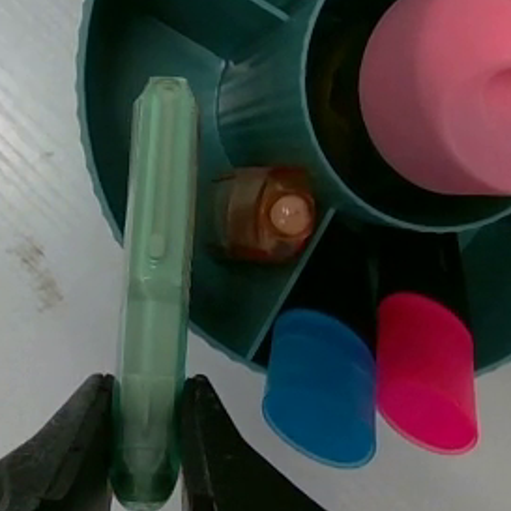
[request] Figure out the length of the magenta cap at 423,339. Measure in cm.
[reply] about 4 centimetres
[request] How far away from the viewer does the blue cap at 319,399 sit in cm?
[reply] about 15 centimetres
